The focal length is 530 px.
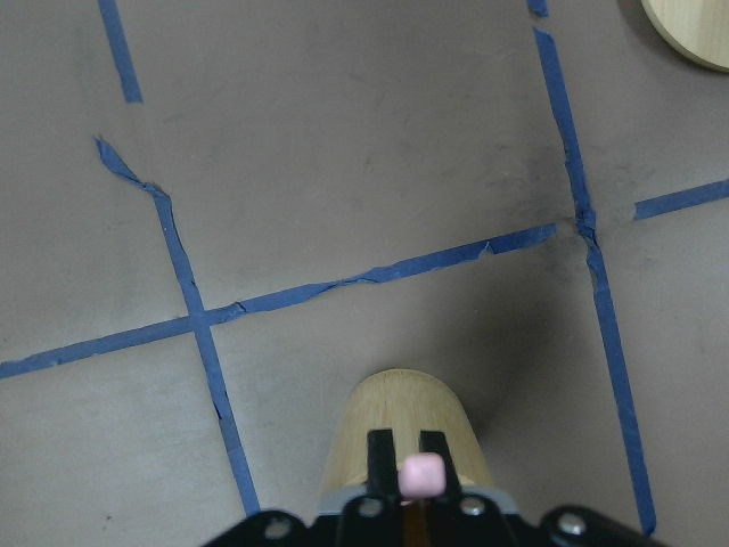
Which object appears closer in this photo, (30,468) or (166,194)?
(166,194)

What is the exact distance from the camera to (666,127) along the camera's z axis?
0.980 ft

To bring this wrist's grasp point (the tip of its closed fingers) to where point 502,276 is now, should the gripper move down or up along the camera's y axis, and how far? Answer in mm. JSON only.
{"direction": "up", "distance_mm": 56}

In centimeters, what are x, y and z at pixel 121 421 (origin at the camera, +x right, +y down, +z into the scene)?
(-15.7, 9.5, 33.0)

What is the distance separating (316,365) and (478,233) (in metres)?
0.126

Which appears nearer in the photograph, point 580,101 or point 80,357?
point 580,101

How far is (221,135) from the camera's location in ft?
1.014

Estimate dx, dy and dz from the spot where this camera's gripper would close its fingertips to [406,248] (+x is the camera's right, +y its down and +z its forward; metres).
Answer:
(0.010, -0.072, 0.152)

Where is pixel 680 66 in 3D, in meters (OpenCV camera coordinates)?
(0.174, -0.115, 0.295)

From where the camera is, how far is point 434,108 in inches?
11.93

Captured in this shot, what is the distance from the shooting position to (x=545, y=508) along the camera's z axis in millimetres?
325

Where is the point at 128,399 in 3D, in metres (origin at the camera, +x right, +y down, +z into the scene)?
(-0.152, 0.081, 0.328)

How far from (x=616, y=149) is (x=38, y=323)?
1.190 feet

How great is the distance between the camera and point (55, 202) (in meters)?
0.317

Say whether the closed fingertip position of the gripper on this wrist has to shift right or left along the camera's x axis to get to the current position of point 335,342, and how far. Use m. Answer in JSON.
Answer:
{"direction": "left", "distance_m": 0.033}

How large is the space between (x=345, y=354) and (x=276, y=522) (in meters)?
0.215

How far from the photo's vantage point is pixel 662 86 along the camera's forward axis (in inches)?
11.67

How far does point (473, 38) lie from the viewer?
29.8 cm

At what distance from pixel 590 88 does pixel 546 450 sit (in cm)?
21.5

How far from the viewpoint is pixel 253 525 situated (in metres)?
0.105

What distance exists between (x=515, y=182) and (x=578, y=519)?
0.749 ft

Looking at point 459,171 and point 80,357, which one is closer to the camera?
point 459,171

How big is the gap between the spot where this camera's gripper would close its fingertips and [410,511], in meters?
0.021

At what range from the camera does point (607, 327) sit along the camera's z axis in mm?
312

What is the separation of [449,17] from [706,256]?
0.665 ft
